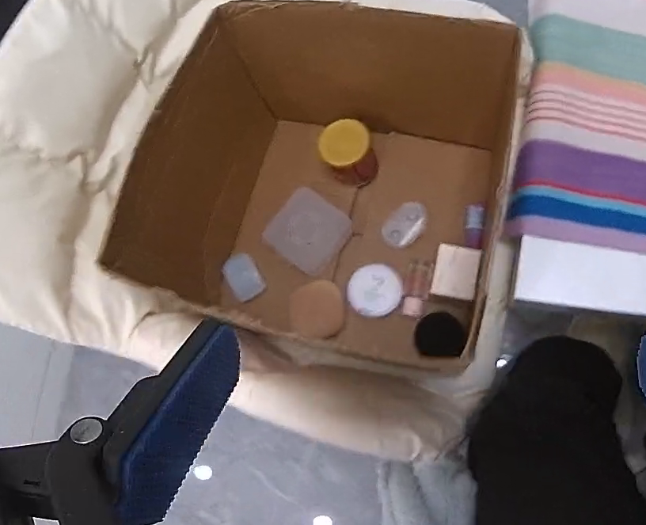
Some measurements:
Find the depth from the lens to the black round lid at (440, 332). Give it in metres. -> approx. 0.487 m
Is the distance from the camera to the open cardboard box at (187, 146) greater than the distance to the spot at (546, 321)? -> no
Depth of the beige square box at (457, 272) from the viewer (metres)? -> approx. 0.458 m
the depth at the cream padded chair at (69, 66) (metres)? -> approx. 0.451 m
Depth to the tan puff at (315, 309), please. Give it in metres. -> approx. 0.523 m
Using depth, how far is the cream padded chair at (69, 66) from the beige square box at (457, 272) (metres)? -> approx. 0.464 m
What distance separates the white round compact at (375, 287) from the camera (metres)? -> approx. 0.510 m
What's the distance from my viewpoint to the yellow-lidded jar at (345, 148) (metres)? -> approx. 0.510 m
